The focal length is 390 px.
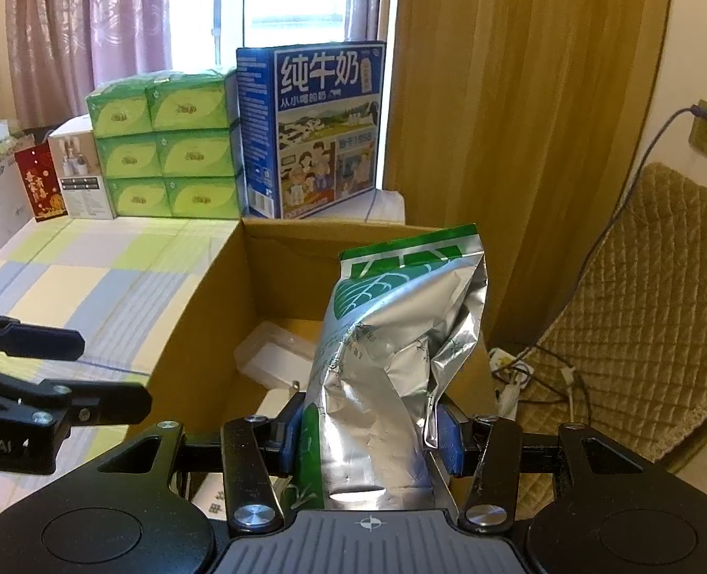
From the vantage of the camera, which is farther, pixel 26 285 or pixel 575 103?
pixel 575 103

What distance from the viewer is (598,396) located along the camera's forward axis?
1.949 feet

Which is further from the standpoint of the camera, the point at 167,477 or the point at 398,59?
the point at 398,59

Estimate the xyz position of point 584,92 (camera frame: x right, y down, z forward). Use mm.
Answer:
(409, -357, 565)

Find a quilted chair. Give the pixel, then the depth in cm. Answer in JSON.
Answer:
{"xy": [661, 310], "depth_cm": 47.3}

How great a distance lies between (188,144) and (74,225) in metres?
0.32

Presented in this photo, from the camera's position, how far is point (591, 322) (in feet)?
2.17

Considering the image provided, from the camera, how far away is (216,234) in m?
0.60

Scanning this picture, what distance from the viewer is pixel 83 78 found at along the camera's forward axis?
123.5 cm

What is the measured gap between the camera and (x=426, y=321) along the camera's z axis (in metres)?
0.14

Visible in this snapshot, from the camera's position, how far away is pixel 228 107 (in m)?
0.51

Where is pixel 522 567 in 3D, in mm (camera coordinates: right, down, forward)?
(24, 40, 43)

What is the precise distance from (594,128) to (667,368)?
45.1 centimetres

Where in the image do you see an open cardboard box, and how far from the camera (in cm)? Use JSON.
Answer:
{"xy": [196, 321], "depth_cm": 29.2}

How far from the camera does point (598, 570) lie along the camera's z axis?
3.6cm

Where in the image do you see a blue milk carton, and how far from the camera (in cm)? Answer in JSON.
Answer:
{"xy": [313, 131], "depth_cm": 56.1}

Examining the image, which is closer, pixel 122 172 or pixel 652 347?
pixel 652 347

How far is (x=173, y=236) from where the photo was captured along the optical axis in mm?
592

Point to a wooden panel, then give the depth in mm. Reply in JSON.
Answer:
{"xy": [519, 99], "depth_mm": 593}

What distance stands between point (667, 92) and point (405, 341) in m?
0.77

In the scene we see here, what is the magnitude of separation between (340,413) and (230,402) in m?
0.28
